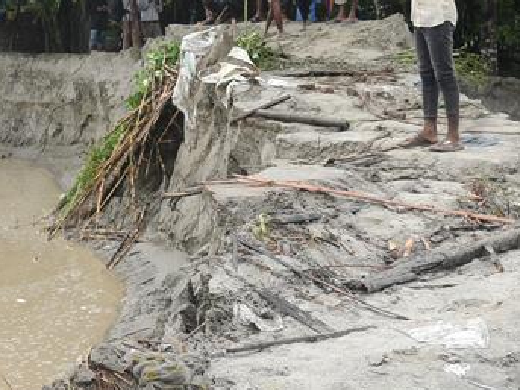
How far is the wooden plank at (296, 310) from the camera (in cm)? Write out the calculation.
Opposite edges: (254, 287), (327, 332)
Physical span ≈ 36.6 cm
Apparent span = √((327 - 254)² + (332 - 287)²) = 86 px
Focal length ≈ 920 px
Depth = focal length · physical span / apparent span = 920 · 36.6 / 86 = 391.5 cm
